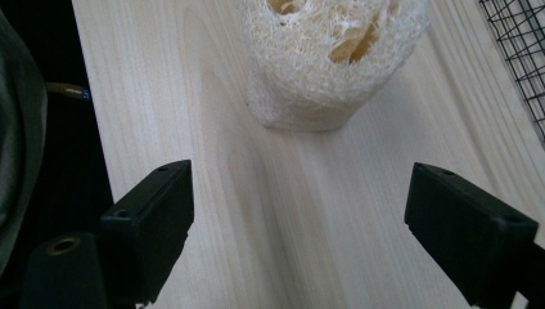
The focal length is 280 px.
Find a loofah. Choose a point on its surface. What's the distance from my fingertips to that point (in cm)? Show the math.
Where the fingertips would meet: at (294, 170), depth ≈ 11.2 cm
Loofah: at (329, 46), depth ≈ 8.8 cm
Forward = object depth - fingertip depth = 8.8 - 11.2 = -2.4 cm
Right of the fingertips ≈ 0.9 cm
Down from the fingertips ≈ -4.0 cm
Total distance = sqrt(forward^2 + right^2 + down^2) = sqrt((-2.4)^2 + 0.9^2 + (-4.0)^2) = 4.8 cm
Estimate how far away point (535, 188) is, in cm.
15.6
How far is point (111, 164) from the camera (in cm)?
15.8
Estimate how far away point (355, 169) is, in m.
0.158
